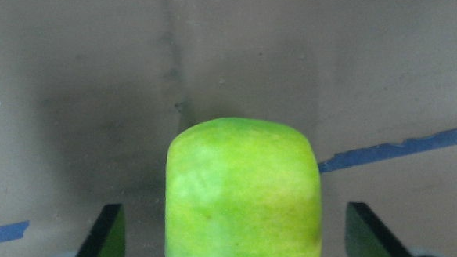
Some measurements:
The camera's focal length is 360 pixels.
### From the tips of the fingers, how far is it to the green apple?
1.6 cm.

